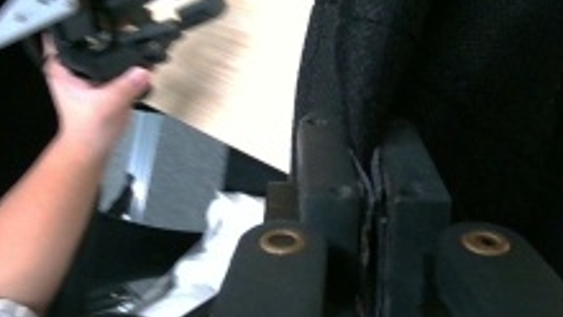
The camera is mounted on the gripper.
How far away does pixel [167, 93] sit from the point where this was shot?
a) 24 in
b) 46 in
a
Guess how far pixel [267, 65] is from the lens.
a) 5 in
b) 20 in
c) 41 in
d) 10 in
b
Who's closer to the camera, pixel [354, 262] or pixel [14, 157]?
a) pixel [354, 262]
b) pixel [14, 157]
a
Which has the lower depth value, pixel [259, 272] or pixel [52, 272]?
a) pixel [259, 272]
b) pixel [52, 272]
a
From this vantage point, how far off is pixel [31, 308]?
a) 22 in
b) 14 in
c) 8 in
a
